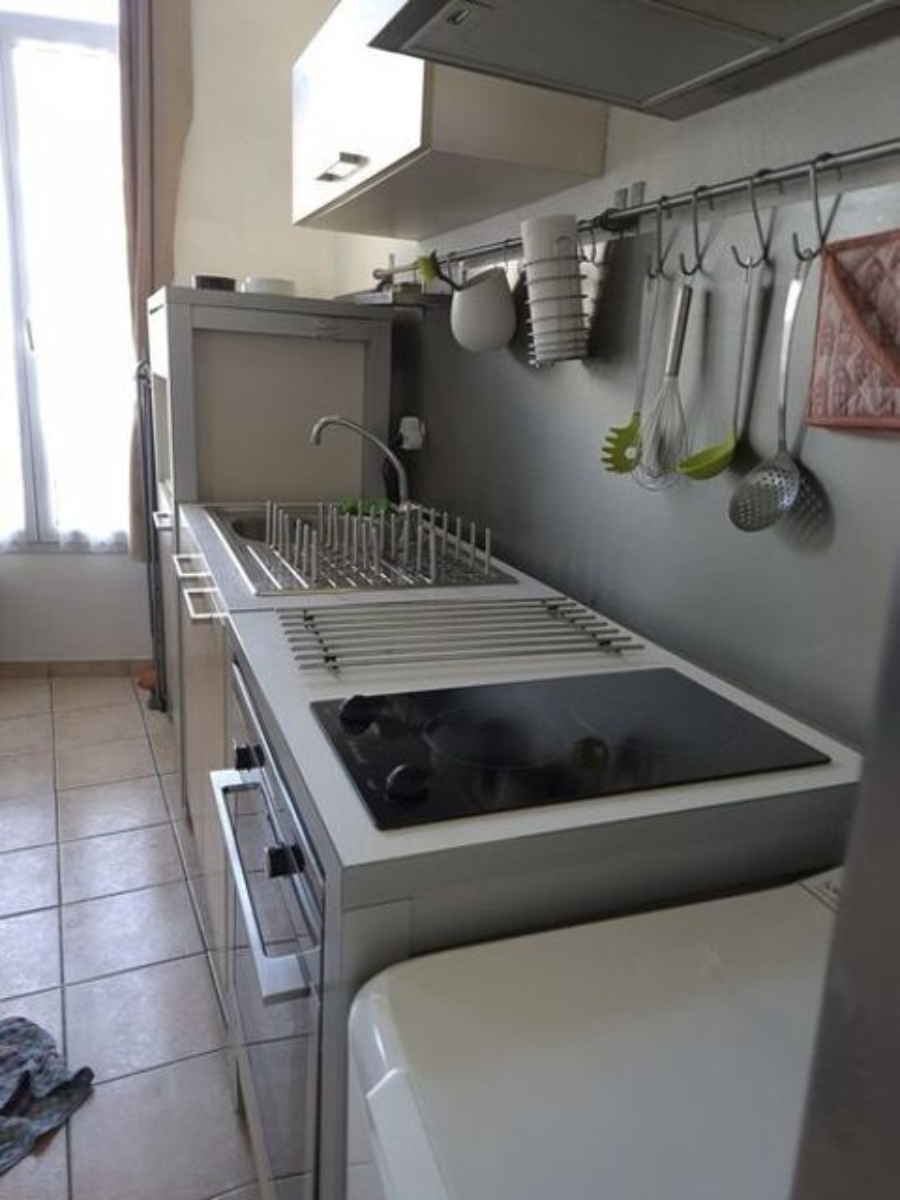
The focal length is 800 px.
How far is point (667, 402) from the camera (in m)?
1.079
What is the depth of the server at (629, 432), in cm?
116.9
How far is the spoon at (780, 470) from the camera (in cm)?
93.2
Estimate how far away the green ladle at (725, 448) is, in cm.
103.8
